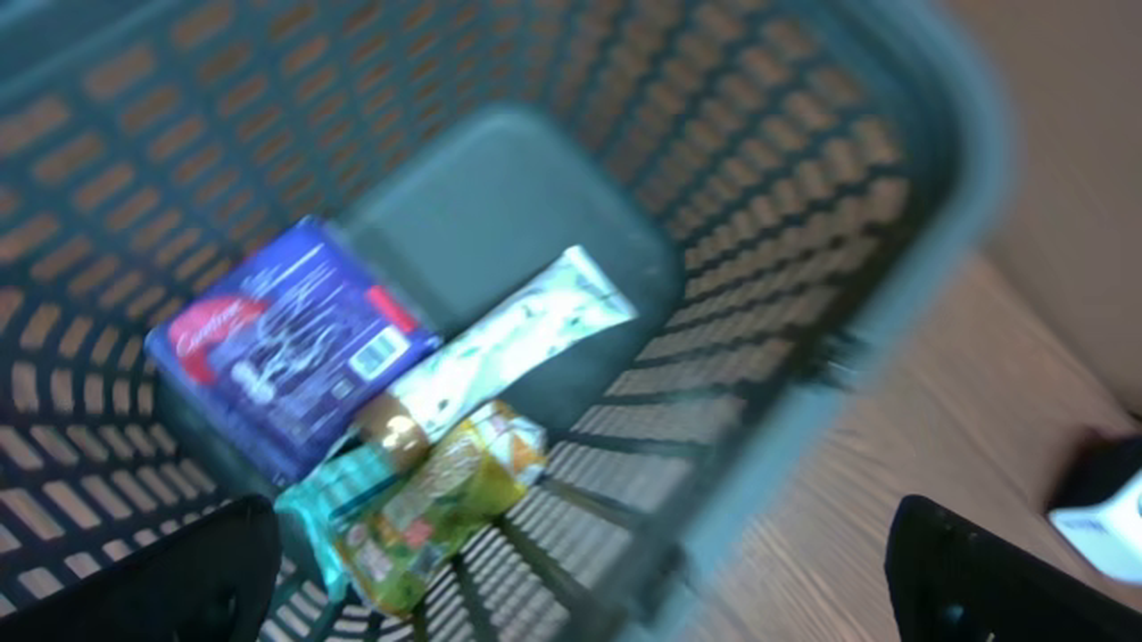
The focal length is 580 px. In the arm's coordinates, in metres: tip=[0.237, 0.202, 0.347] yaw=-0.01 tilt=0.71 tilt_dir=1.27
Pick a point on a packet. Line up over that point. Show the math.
Packet: at (402, 537)
Where the gripper would land: (463, 473)
Gap right in the picture ≈ -0.034 m
Gap up in the picture ≈ -0.037 m
Picture right, in the arm's axes = (cos(yaw), sin(yaw)) = (cos(-0.01), sin(-0.01)) = (1.000, -0.010)
Picture up, in the arm's axes = (-sin(yaw), cos(yaw)) = (0.010, 1.000)
Move = gap right × picture right + gap up × picture up = -0.034 × (1.000, -0.010) + (-0.037) × (0.010, 1.000) = (-0.034, -0.037) m
Target = tip + move = (0.237, 0.202) + (-0.034, -0.037) = (0.203, 0.165) m
Length of the move = √((-0.034)² + (-0.037)²) = 0.050 m
Already lined up (within 0.02 m)? 0.050 ≥ 0.02, so no
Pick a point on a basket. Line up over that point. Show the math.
Basket: at (746, 141)
Where the gripper would land: (463, 473)
Gap right in the picture ≈ 0.158 m
Gap up in the picture ≈ 0.204 m
Picture right, in the arm's axes = (cos(yaw), sin(yaw)) = (cos(-0.01), sin(-0.01)) = (1.000, -0.010)
Picture up, in the arm's axes = (-sin(yaw), cos(yaw)) = (0.010, 1.000)
Move = gap right × picture right + gap up × picture up = 0.158 × (1.000, -0.010) + 0.204 × (0.010, 1.000) = (0.160, 0.202) m
Target = tip + move = (0.237, 0.202) + (0.160, 0.202) = (0.397, 0.404) m
Length of the move = √(0.160² + 0.202²) = 0.258 m
Already lined up (within 0.02 m)? 0.258 ≥ 0.02, so no
